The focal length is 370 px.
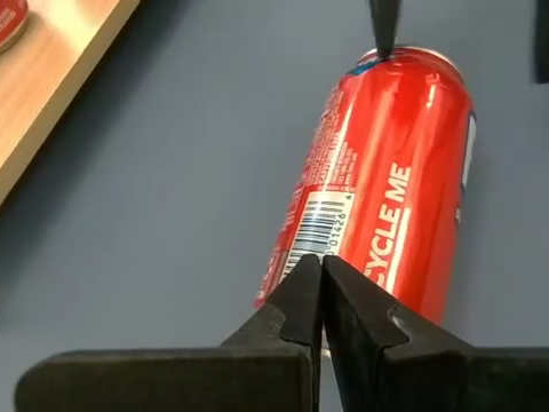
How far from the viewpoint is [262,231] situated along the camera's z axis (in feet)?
0.62

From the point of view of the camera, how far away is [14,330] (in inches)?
7.99

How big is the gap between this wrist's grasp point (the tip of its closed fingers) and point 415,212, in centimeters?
3.7

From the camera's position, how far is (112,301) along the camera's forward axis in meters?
0.20

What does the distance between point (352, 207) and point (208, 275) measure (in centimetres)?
9.7

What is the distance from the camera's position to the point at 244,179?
205mm

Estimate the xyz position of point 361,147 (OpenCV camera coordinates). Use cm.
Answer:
(3.0, -2.0, 12.5)

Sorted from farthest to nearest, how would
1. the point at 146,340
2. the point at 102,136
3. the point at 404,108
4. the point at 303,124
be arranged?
the point at 102,136
the point at 303,124
the point at 146,340
the point at 404,108

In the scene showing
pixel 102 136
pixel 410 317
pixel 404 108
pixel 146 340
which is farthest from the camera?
pixel 102 136

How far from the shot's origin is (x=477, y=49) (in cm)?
20.0

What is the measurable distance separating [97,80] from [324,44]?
0.545 feet

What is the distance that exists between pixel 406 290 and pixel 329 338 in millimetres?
34

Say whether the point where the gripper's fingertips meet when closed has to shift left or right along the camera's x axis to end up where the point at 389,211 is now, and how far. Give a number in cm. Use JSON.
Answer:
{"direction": "right", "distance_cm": 2.2}

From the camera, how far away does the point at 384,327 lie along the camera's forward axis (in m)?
0.06

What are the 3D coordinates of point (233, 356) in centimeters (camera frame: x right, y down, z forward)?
(-0.4, 1.4, 3.5)

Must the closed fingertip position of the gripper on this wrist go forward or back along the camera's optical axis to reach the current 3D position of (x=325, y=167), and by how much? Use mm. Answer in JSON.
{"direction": "forward", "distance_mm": 19}

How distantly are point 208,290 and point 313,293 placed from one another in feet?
0.38

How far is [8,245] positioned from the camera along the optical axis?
230 millimetres

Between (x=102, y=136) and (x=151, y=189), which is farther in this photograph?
(x=102, y=136)

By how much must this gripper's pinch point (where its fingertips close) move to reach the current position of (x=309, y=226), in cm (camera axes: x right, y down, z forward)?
(-0.3, -1.4, 1.1)

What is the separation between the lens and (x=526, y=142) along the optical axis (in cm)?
17.1

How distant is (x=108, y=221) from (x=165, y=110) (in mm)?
79

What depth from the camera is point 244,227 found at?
0.633ft

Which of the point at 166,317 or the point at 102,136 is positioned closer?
the point at 166,317

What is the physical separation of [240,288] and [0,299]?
0.475 feet

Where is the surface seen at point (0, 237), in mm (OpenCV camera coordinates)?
(-170, 20, 234)

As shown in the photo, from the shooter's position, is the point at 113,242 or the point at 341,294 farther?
the point at 113,242
